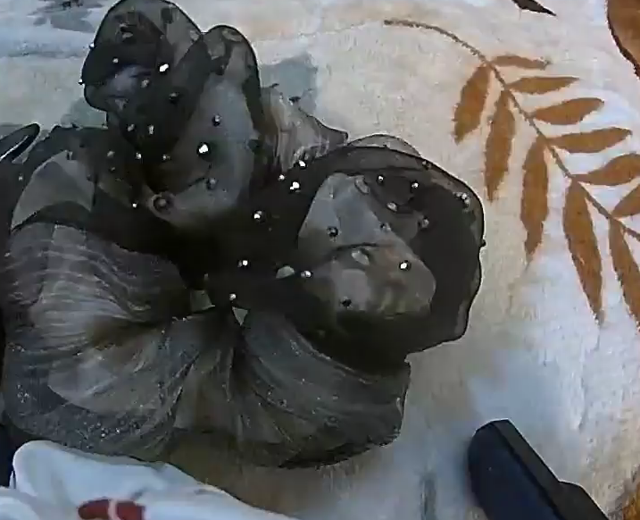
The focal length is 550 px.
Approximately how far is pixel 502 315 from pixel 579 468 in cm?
4.4

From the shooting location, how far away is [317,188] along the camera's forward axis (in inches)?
3.63

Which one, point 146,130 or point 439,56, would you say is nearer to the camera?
point 146,130

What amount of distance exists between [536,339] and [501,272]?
0.83 inches

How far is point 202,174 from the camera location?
0.282ft

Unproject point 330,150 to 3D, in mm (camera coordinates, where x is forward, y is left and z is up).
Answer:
(100, -2, 20)

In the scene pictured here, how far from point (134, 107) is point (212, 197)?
0.079ft

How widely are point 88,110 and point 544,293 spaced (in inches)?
5.94

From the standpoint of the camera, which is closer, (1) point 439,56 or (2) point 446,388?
(2) point 446,388

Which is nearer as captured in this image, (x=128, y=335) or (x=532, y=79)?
(x=128, y=335)

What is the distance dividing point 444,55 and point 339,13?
0.048 meters

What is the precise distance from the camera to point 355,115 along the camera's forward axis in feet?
0.578

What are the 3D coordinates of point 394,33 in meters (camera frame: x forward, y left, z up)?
(0.209, -0.032, 0.091)

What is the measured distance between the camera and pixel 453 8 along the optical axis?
23.5cm

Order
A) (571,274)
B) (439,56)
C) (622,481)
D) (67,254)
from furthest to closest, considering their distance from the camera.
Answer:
(439,56), (571,274), (622,481), (67,254)

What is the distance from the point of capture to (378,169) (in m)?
0.097

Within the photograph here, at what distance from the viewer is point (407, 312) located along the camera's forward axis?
85mm

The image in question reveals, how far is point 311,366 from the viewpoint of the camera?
86 mm

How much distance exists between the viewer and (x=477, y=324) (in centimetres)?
13.2

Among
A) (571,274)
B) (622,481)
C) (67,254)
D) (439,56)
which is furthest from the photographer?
(439,56)

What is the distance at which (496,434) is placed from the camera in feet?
0.340

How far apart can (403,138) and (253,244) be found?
9.9 centimetres

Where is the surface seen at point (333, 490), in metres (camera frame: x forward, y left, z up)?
(0.103, -0.004, -0.046)
